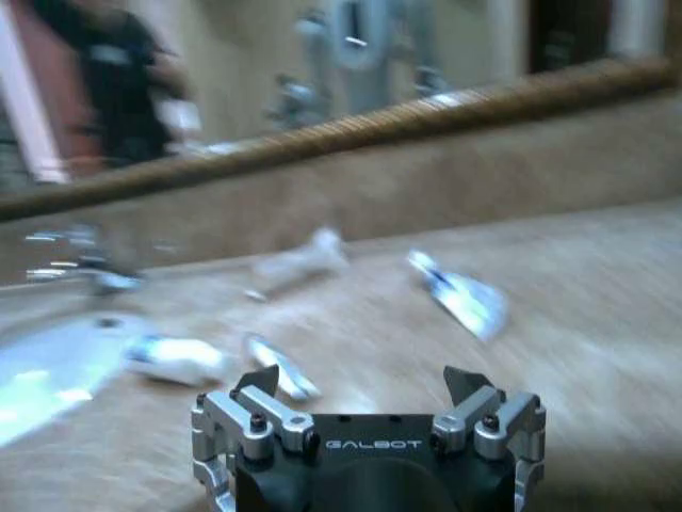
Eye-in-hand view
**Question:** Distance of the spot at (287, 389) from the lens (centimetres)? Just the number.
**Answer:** 35.9

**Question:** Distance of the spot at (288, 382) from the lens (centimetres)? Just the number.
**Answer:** 36.2

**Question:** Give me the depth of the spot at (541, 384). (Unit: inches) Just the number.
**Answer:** 12.0

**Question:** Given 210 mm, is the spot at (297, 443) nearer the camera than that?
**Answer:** Yes

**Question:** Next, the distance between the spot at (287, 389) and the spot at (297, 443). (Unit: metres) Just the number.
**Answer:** 0.245

